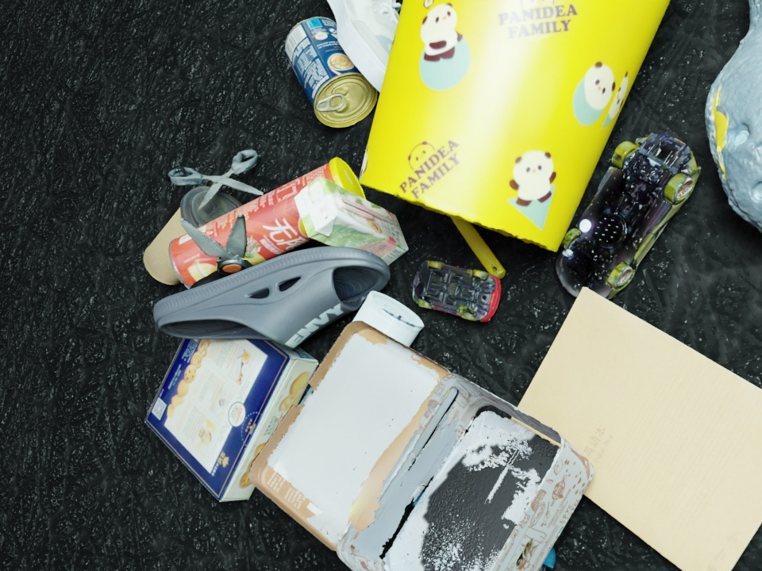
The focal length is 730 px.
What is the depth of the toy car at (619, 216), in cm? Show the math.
Opposite edges: (670, 135), (575, 296)
True size across the line of sight ≈ 16.0 cm
Apparent size = √((670 − 575)² + (296 − 135)²) = 187 px
Depth = focal length × true size / apparent size = 730 × 16.0 / 187 = 62.5 cm
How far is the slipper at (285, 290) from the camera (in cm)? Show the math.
Opposite edges: (172, 335), (381, 259)
True size across the line of sight ≈ 23.2 cm
Apparent size = √((381 − 172)² + (335 − 259)²) = 222 px
Depth = focal length × true size / apparent size = 730 × 23.2 / 222 = 76.3 cm
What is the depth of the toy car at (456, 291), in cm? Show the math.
Opposite edges: (412, 281), (499, 301)
True size across the line of sight ≈ 8.7 cm
Apparent size = √((499 − 412)² + (301 − 281)²) = 89 px
Depth = focal length × true size / apparent size = 730 × 8.7 / 89 = 71.4 cm
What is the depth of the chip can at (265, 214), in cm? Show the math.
Opposite edges: (169, 269), (358, 179)
True size across the line of sight ≈ 23.1 cm
Apparent size = √((358 − 169)² + (269 − 179)²) = 209 px
Depth = focal length × true size / apparent size = 730 × 23.1 / 209 = 80.7 cm
